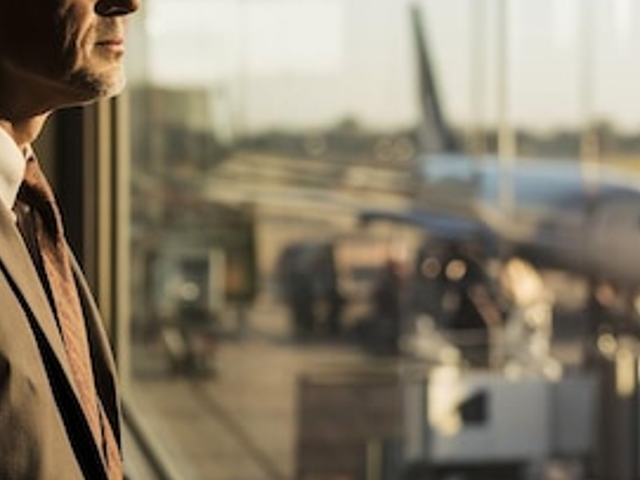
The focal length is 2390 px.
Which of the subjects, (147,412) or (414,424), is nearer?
(147,412)

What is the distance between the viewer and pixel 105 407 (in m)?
1.73

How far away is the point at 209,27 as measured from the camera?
37.3 feet

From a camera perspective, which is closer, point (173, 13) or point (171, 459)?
point (171, 459)

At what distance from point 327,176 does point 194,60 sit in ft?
30.1

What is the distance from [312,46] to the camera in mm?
17045

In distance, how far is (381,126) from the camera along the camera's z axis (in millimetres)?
24881

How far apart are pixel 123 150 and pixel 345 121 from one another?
47.5 ft

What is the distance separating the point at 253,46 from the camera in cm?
1322

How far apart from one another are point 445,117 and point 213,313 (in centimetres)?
3142

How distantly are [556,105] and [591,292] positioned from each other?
11.0ft

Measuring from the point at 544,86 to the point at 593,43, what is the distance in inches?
272

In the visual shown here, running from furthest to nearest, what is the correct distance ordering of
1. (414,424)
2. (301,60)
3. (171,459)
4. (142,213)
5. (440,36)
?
(440,36) > (414,424) > (301,60) > (142,213) > (171,459)

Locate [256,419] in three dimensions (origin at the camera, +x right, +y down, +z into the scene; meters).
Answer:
(-0.44, 1.24, 16.58)

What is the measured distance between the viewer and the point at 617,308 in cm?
3586

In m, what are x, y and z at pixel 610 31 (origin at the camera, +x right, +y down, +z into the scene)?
(5.38, -3.85, 44.36)

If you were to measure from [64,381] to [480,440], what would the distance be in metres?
24.2

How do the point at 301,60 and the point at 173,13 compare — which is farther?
the point at 301,60

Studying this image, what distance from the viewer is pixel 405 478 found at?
2487 centimetres

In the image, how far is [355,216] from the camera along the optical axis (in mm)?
23656

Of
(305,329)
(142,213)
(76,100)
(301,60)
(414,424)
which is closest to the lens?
(76,100)

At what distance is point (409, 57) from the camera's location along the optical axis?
32.6 metres

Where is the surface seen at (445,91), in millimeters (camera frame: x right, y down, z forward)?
(2192, -2606, 41870)
